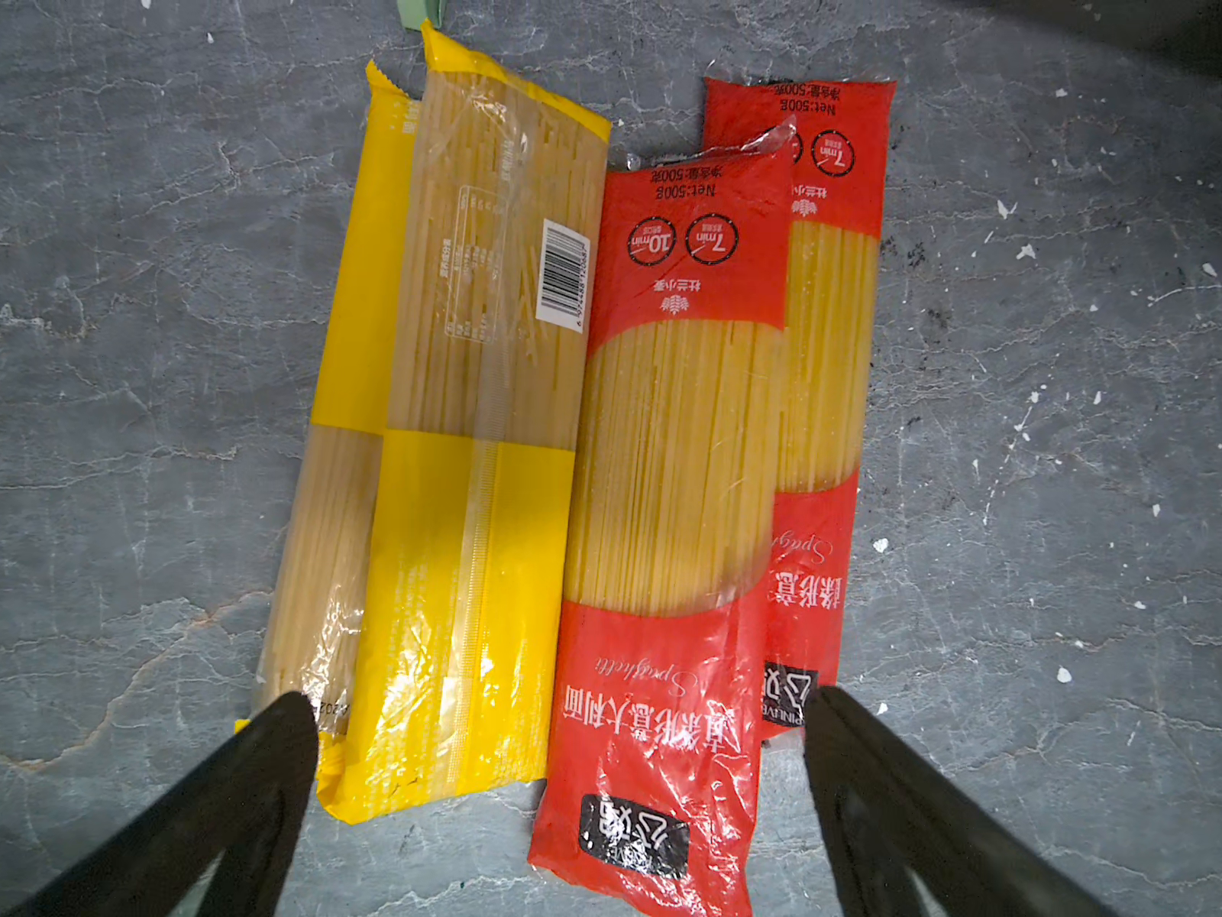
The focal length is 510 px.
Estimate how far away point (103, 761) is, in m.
0.21
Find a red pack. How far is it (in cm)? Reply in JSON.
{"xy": [648, 813], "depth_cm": 18.8}
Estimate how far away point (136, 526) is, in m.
0.22
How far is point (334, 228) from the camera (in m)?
0.24
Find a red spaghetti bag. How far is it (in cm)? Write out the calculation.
Location: (841, 144)
Edges: (767, 735), (800, 83)
Size in the image = √((800 - 767)² + (735 - 83)²) = 653 px
True size ≈ 26.7 cm
Distance = focal length · true size / size in the image = 510 · 26.7 / 653 = 20.9 cm
